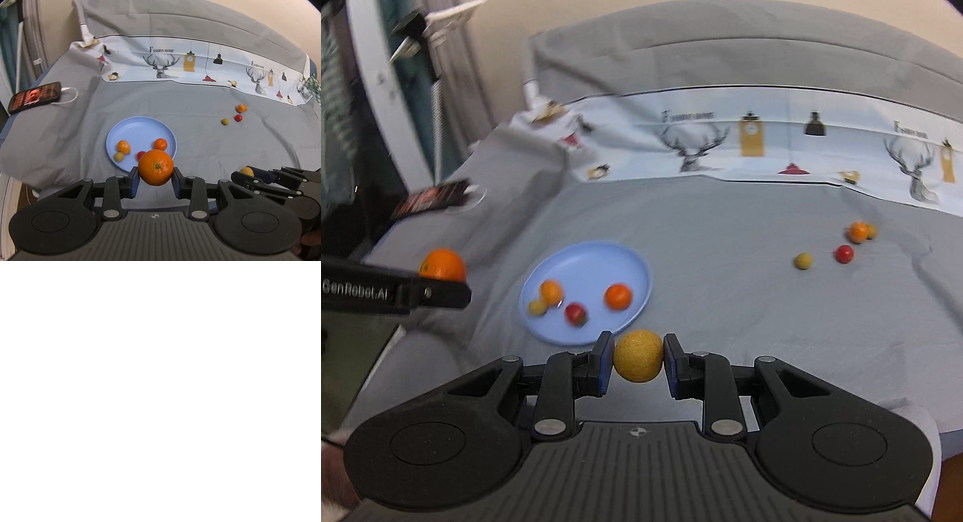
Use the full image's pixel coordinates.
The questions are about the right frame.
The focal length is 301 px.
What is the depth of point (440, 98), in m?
0.639
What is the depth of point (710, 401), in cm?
6.9
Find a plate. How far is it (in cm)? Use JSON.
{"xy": [594, 261], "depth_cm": 47.6}
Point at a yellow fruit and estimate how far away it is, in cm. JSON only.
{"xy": [638, 355], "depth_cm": 12.5}
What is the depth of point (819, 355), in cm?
30.7
